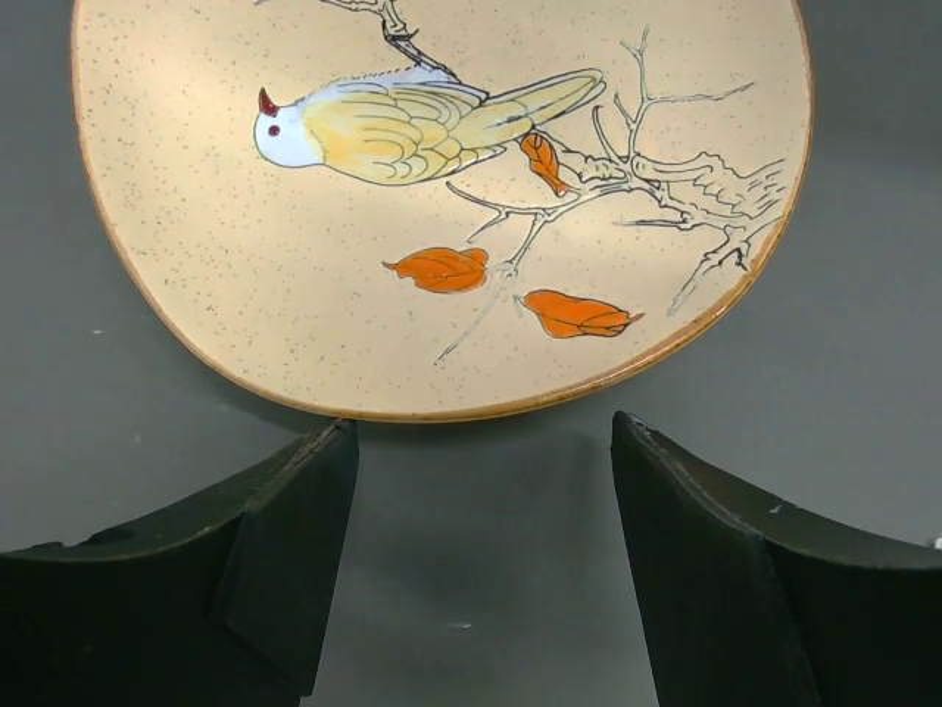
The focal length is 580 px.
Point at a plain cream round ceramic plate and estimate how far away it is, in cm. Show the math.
Pixel: (404, 209)
Edges: (100, 210), (791, 210)
Size in pixels = 791 - 100 = 691 px
Physical size ≈ 18.3 cm
Depth = focal length × physical size / size in pixels = 580 × 18.3 / 691 = 15.4 cm
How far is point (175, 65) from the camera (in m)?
0.162
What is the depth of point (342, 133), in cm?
16.7
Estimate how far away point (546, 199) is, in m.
0.165
